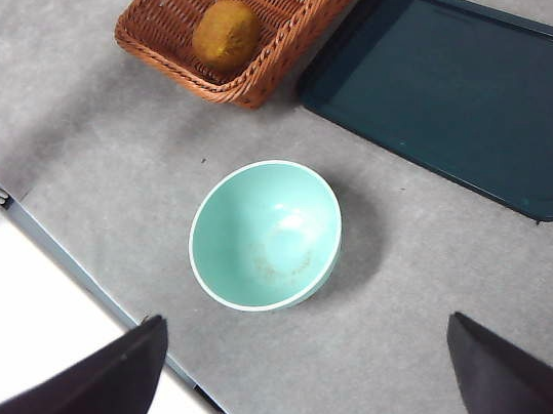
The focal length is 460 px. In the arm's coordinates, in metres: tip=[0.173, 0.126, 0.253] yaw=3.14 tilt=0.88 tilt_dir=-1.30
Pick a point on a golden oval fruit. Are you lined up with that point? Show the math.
Golden oval fruit: pixel (227, 35)
Going straight down, the gripper lands at: (410, 406)
Error right in the image ≈ -0.141 m
Error up in the image ≈ 0.339 m
Image right, in the arm's axes = (cos(yaw), sin(yaw)) = (cos(3.14), sin(3.14)) = (-1.000, 0.002)
Image up, in the arm's axes = (-sin(yaw), cos(yaw)) = (-0.002, -1.000)
Move = error right * image right + error up * image up = -0.141 * (-1.000, 0.002) + 0.339 * (-0.002, -1.000) = (0.140, -0.339) m
New position = tip + move = (0.173, 0.126) + (0.140, -0.339) = (0.313, -0.213) m
Distance to move = sqrt(0.140^2 + (-0.339)^2) = 0.367 m
Lined up (within 0.02 m)? 0.367 >= 0.02, so no
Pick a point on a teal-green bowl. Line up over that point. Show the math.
Teal-green bowl: pixel (266, 235)
Going straight down, the gripper lands at: (410, 406)
Error right in the image ≈ -0.108 m
Error up in the image ≈ 0.137 m
Image right, in the arm's axes = (cos(yaw), sin(yaw)) = (cos(3.14), sin(3.14)) = (-1.000, 0.002)
Image up, in the arm's axes = (-sin(yaw), cos(yaw)) = (-0.002, -1.000)
Move = error right * image right + error up * image up = -0.108 * (-1.000, 0.002) + 0.137 * (-0.002, -1.000) = (0.108, -0.137) m
New position = tip + move = (0.173, 0.126) + (0.108, -0.137) = (0.281, -0.011) m
Distance to move = sqrt(0.108^2 + (-0.137)^2) = 0.174 m
Lined up before moving (within 0.02 m)? 0.174 >= 0.02, so no
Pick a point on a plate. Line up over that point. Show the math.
Plate: pixel (469, 90)
Going straight down, the gripper lands at: (410, 406)
Error right in the image ≈ 0.075 m
Error up in the image ≈ 0.250 m
Image right, in the arm's axes = (cos(yaw), sin(yaw)) = (cos(3.14), sin(3.14)) = (-1.000, 0.002)
Image up, in the arm's axes = (-sin(yaw), cos(yaw)) = (-0.002, -1.000)
Move = error right * image right + error up * image up = 0.075 * (-1.000, 0.002) + 0.250 * (-0.002, -1.000) = (-0.075, -0.250) m
New position = tip + move = (0.173, 0.126) + (-0.075, -0.250) = (0.098, -0.124) m
Distance to move = sqrt((-0.075)^2 + (-0.250)^2) = 0.261 m
Lined up before moving (within 0.02 m)? 0.261 >= 0.02, so no
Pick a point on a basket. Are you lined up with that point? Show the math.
Basket: pixel (248, 86)
Going straight down, the gripper lands at: (410, 406)
Error right in the image ≈ -0.106 m
Error up in the image ≈ 0.252 m
Image right, in the arm's axes = (cos(yaw), sin(yaw)) = (cos(3.14), sin(3.14)) = (-1.000, 0.002)
Image up, in the arm's axes = (-sin(yaw), cos(yaw)) = (-0.002, -1.000)
Move = error right * image right + error up * image up = -0.106 * (-1.000, 0.002) + 0.252 * (-0.002, -1.000) = (0.105, -0.252) m
New position = tip + move = (0.173, 0.126) + (0.105, -0.252) = (0.278, -0.126) m
Distance to move = sqrt(0.105^2 + (-0.252)^2) = 0.273 m
Lined up (within 0.02 m)? 0.273 >= 0.02, so no
